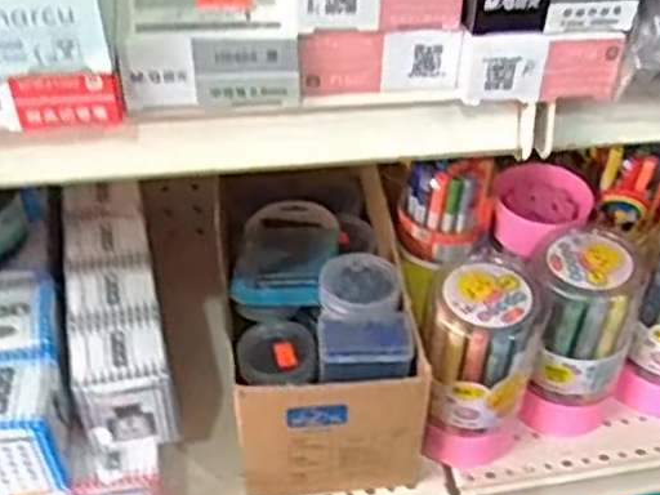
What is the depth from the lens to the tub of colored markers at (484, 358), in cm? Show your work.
Opposite edges: (502, 252), (454, 468)
Physical size parallel to the image plane ≈ 15.4 cm
Apparent size = √((502 - 454)² + (468 - 252)²) = 221 px
Focal length ≈ 870 px
Depth = focal length × physical size / apparent size = 870 × 15.4 / 221 = 60.6 cm
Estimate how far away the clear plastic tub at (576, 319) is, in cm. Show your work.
Opposite edges: (591, 226), (576, 436)
Physical size parallel to the image plane ≈ 15.2 cm
Apparent size = √((591 - 576)² + (436 - 226)²) = 211 px
Depth = focal length × physical size / apparent size = 870 × 15.2 / 211 = 62.7 cm
